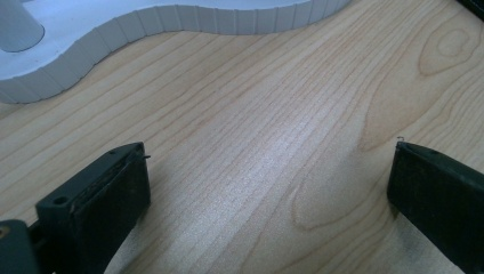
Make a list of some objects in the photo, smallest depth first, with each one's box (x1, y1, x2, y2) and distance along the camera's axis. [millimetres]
1. black object: [0, 143, 151, 274], 60 mm
2. black object: [387, 142, 484, 273], 71 mm

